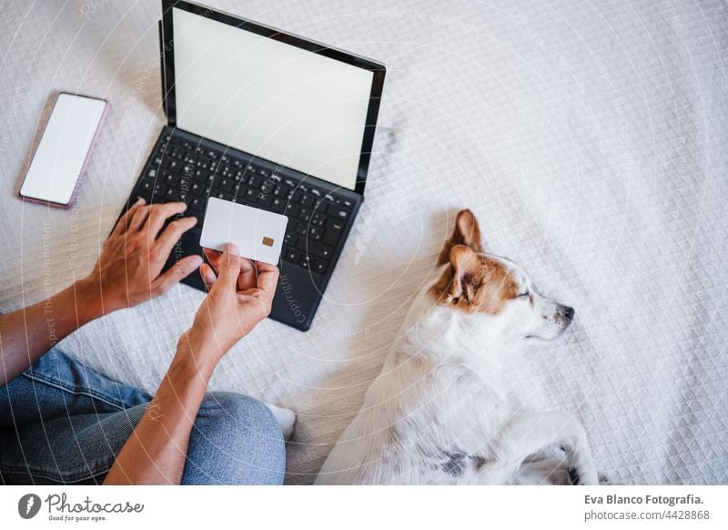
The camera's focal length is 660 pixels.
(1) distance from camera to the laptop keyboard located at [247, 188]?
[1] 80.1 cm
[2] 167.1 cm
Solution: 1
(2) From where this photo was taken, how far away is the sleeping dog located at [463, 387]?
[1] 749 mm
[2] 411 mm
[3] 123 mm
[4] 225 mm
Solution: 1
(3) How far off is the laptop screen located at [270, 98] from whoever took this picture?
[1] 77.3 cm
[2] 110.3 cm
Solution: 1
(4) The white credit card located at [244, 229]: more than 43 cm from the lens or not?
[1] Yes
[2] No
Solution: 1
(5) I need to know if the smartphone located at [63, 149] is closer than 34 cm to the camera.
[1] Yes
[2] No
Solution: 2
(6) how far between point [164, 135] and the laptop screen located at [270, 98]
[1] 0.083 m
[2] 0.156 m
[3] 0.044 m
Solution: 2
